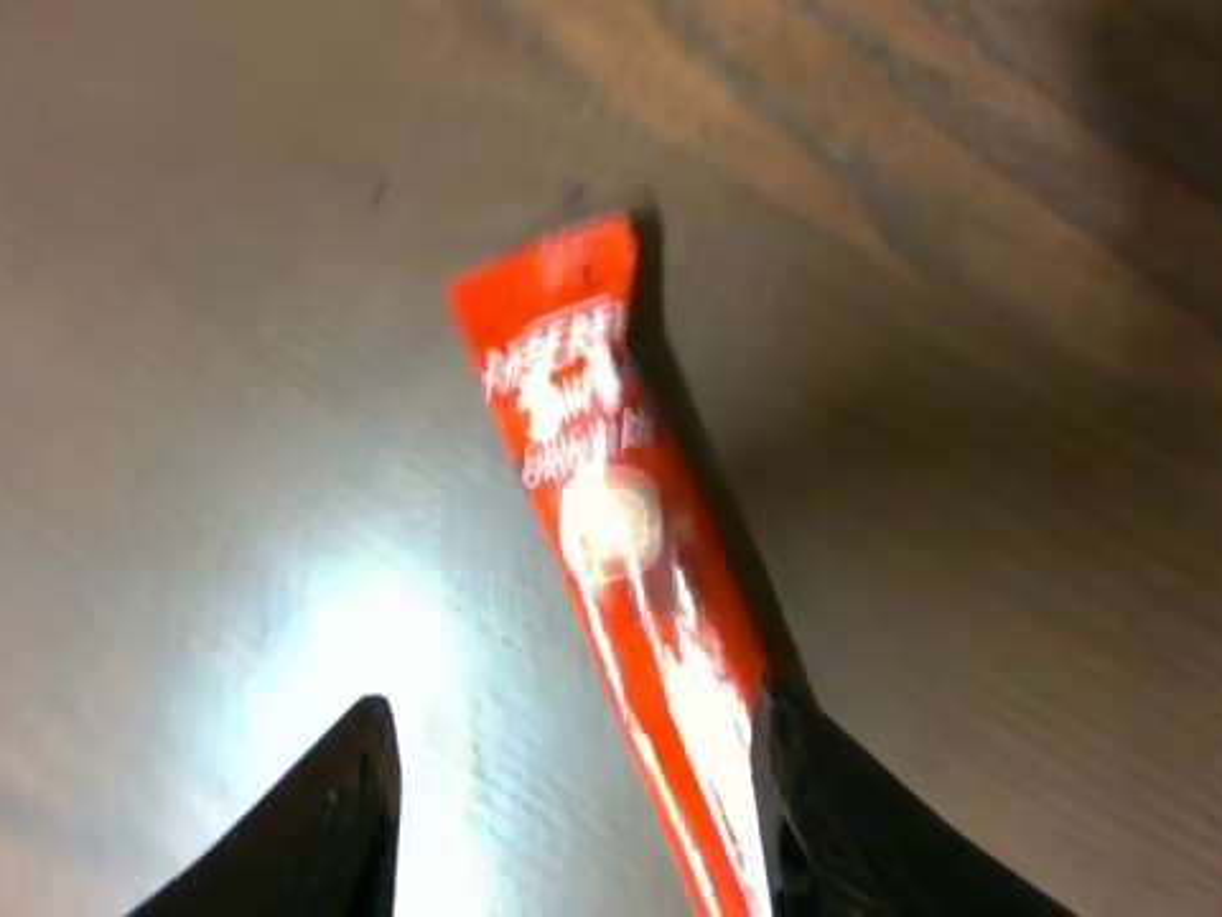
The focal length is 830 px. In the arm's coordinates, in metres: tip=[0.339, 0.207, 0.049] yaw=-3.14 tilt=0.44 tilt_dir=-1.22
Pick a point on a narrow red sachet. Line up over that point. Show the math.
Narrow red sachet: pixel (614, 561)
Going straight down, the gripper lands at: (599, 655)
Gap right in the image ≈ 0.002 m
Gap up in the image ≈ 0.016 m
Image right, in the arm's axes = (cos(yaw), sin(yaw)) = (cos(-3.14), sin(-3.14)) = (-1.000, -0.002)
Image up, in the arm's axes = (-sin(yaw), cos(yaw)) = (0.002, -1.000)
Move = gap right · image right + gap up · image up = 0.002 · (-1.000, -0.002) + 0.016 · (0.002, -1.000) = (-0.002, -0.016) m
Target = tip + move = (0.339, 0.207) + (-0.002, -0.016) = (0.337, 0.191) m
Length of the move = √((-0.002)² + (-0.016)²) = 0.016 m
Already lined up (within 0.02 m)? 0.016 < 0.02, so yes
